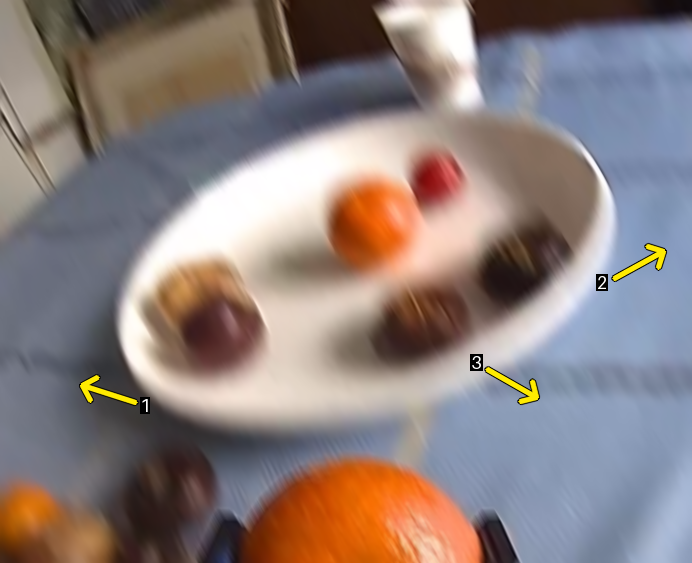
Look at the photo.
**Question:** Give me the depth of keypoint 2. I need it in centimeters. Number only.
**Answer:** 26.9

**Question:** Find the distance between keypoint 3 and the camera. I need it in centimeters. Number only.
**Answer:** 22.6

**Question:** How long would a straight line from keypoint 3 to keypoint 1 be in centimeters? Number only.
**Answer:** 25.7

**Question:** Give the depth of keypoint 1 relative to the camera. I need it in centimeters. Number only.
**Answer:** 33.9

